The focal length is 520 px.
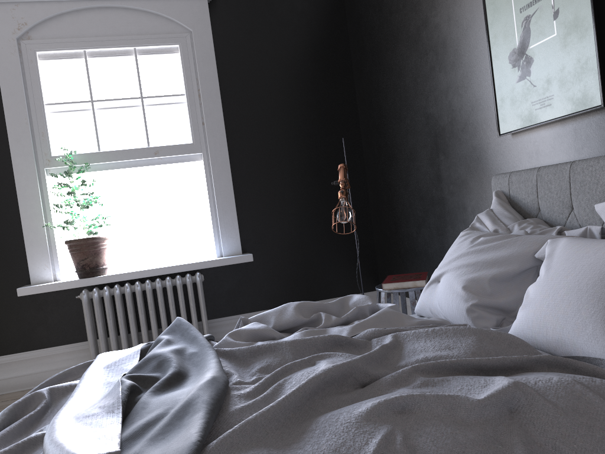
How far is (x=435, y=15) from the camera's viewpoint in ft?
12.2

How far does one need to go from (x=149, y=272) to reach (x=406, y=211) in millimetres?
2319

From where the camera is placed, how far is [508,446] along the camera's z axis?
122 cm

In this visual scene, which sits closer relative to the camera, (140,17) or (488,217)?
(488,217)

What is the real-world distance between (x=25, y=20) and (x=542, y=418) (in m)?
4.92

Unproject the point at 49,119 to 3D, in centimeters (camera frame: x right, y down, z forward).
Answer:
(-221, -104, 459)

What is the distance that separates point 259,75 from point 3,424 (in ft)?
13.4

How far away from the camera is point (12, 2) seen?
445 cm

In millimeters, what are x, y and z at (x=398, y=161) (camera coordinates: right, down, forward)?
(845, -672, 4613)

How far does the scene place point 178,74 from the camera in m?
4.84

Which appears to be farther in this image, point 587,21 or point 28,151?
point 28,151

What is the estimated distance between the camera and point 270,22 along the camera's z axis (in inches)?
202

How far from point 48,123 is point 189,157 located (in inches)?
48.6

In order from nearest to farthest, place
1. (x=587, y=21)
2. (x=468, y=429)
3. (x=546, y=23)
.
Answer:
1. (x=468, y=429)
2. (x=587, y=21)
3. (x=546, y=23)

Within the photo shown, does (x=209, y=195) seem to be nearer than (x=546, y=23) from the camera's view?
No

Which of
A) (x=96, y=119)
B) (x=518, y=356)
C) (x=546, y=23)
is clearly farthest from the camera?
(x=96, y=119)

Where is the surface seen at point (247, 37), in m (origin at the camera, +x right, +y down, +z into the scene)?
(-0.53, -1.94, 5.08)

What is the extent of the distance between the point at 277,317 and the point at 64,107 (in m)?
3.34

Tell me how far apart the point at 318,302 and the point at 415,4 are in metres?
2.71

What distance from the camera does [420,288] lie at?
10.7ft

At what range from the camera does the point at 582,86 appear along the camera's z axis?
247 cm

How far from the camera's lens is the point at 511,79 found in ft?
9.66

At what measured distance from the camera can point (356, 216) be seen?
5373 mm
